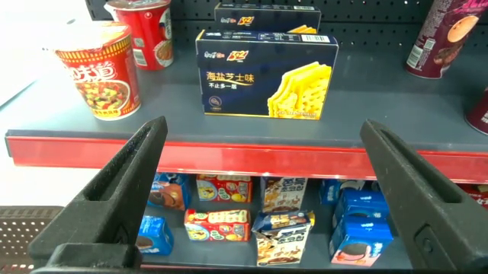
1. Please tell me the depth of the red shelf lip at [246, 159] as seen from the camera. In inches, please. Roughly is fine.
about 11 in
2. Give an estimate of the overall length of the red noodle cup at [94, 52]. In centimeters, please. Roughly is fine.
about 12 cm
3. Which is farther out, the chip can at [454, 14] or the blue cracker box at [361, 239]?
the blue cracker box
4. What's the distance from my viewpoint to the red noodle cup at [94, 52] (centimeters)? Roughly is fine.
about 25 cm
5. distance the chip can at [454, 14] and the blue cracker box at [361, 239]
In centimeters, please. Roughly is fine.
about 39 cm
